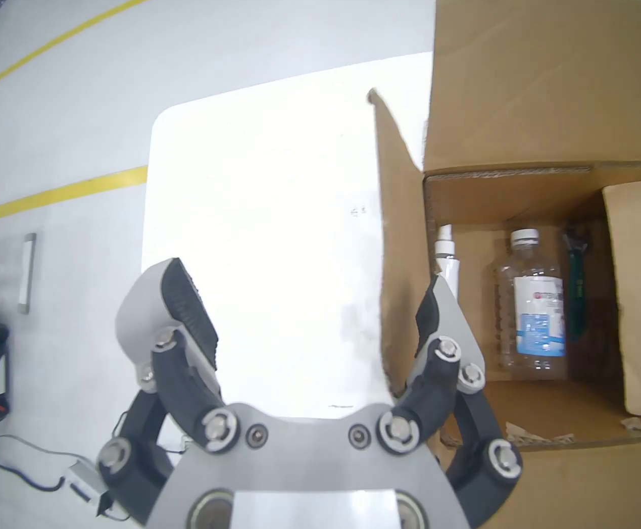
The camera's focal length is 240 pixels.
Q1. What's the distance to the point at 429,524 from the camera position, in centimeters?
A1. Estimated at 4.5 centimeters.

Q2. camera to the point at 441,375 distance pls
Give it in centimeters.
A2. Roughly 7.4 centimeters.

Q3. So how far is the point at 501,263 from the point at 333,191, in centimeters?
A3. I get 26.2 centimeters.

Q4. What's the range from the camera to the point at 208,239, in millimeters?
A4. I'd say 415 millimeters.

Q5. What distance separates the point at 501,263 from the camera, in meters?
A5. Maybe 0.327 meters.

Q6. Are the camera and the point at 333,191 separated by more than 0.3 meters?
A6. yes

